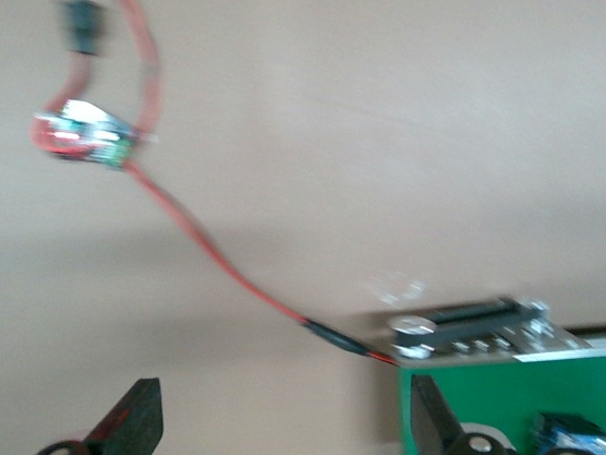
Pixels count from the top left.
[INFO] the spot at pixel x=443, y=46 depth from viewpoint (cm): 32.4
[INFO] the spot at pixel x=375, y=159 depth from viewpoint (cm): 33.4
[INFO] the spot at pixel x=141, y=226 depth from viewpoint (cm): 34.0
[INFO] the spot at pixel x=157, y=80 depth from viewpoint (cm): 32.7
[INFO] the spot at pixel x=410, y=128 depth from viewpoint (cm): 33.1
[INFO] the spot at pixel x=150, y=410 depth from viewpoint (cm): 14.2
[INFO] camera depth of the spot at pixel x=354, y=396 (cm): 35.7
